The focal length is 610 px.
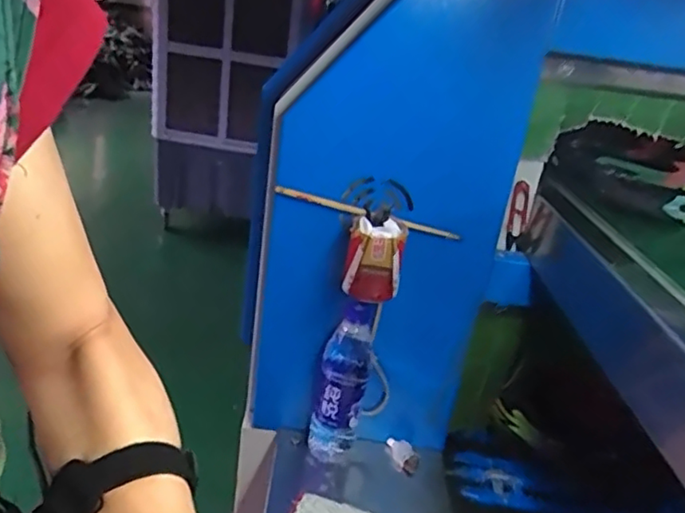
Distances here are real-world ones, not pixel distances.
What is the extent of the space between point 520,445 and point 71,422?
30.03 inches

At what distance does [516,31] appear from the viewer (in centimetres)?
68.8

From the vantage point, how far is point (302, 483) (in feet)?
2.700

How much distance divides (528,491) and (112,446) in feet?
2.404

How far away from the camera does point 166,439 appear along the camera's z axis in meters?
0.343

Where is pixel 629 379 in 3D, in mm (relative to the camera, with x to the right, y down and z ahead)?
(242, 104, 519)

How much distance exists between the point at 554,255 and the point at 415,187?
0.208 metres

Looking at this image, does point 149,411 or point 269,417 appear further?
point 269,417

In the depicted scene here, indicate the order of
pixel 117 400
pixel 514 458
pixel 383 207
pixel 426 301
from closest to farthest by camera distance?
pixel 117 400 < pixel 383 207 < pixel 426 301 < pixel 514 458

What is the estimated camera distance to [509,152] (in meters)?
0.726

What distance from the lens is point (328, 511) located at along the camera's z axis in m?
0.691

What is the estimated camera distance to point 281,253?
786 millimetres

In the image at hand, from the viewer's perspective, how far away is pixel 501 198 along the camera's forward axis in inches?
29.43

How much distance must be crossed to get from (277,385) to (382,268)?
26.8 centimetres

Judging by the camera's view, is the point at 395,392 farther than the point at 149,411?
Yes

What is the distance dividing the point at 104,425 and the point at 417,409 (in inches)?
23.05

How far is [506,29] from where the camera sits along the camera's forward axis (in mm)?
692

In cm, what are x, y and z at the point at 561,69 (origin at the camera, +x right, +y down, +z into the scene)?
(25.5, -21.7, 71.3)

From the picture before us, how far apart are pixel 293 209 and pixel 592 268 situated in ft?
1.144

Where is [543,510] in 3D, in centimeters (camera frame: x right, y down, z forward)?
(28.9, 36.5, 88.1)

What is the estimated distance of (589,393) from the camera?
3.072 ft

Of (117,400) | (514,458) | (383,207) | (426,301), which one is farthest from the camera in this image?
(514,458)
